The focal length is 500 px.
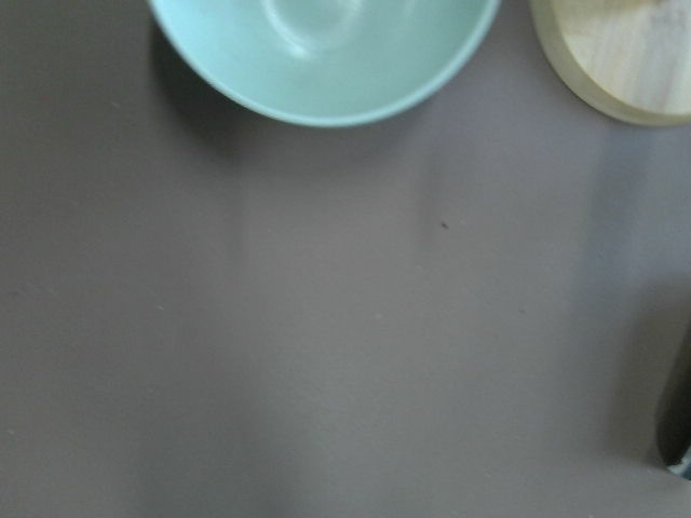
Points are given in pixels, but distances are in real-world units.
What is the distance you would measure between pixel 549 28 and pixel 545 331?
0.15 meters

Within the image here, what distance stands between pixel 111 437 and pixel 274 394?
0.282 ft

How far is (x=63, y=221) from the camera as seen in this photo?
237 mm

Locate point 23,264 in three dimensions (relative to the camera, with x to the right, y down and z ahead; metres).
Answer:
(-0.155, 0.004, 0.239)

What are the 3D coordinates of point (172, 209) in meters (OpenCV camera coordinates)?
(-0.085, -0.023, 0.242)

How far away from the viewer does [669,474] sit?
0.972 ft

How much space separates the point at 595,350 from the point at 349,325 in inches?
5.49

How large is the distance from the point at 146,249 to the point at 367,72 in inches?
5.28

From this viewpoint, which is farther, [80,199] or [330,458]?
[330,458]

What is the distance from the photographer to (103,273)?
0.24 meters

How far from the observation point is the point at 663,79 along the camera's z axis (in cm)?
24.5

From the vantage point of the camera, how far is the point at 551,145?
257 millimetres

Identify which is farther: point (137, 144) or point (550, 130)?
point (550, 130)

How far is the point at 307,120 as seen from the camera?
186 millimetres

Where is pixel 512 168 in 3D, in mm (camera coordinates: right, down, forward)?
(85, -46, 257)

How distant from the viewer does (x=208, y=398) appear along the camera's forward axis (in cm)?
25.9

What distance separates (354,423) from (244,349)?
0.237 feet

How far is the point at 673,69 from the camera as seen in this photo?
245 mm

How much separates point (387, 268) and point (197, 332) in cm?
10.2

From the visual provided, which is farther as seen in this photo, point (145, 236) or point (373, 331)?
point (373, 331)

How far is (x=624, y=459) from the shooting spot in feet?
0.96
